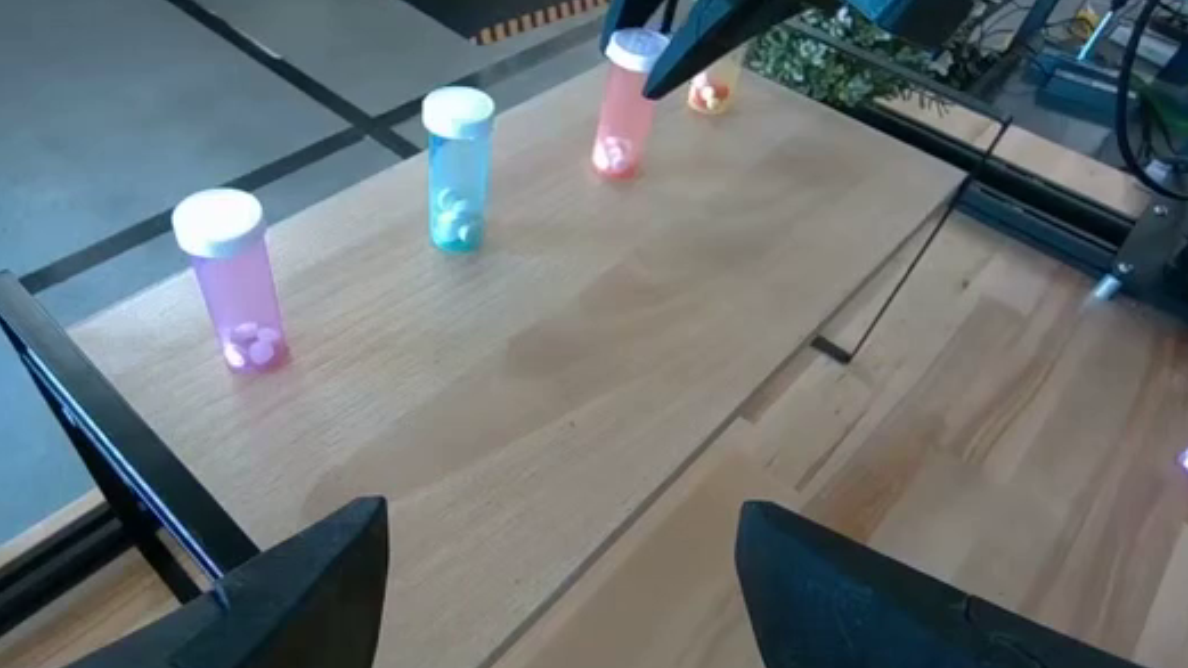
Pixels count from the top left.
Between the pink bottle seen at [233, 279] and the blue bottle seen at [457, 167], the object deeper in the scene is the blue bottle.
Width-wise, the pink bottle seen at [233, 279] comes in at 23 mm.
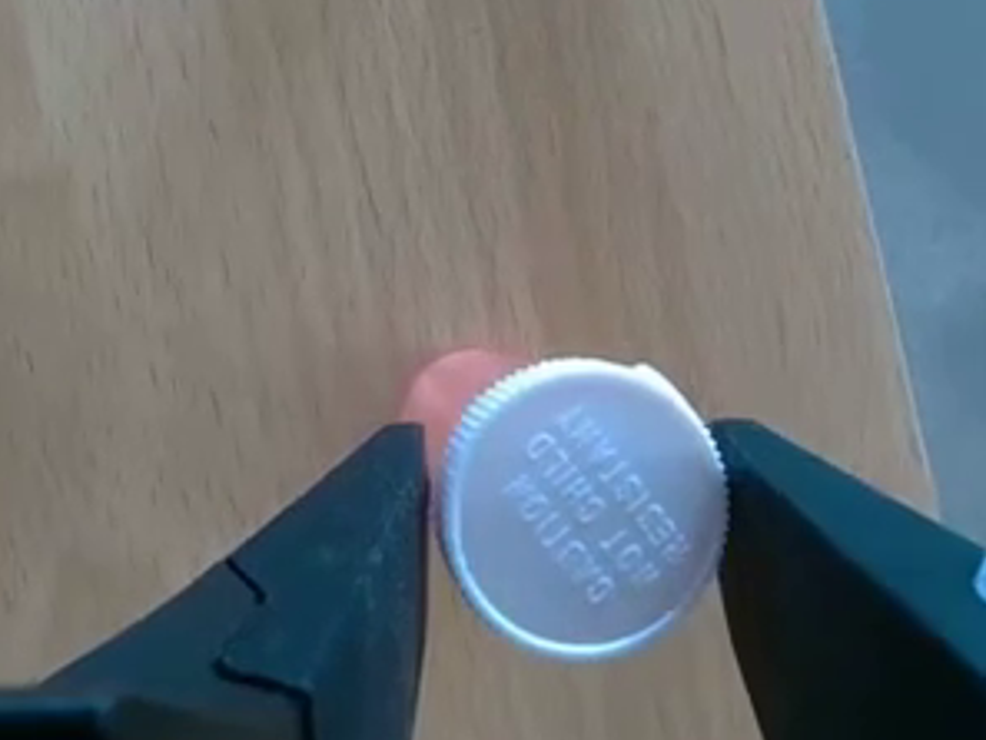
Width-wise, the pink-red bottle seen at [569, 496] comes in at 25 mm.
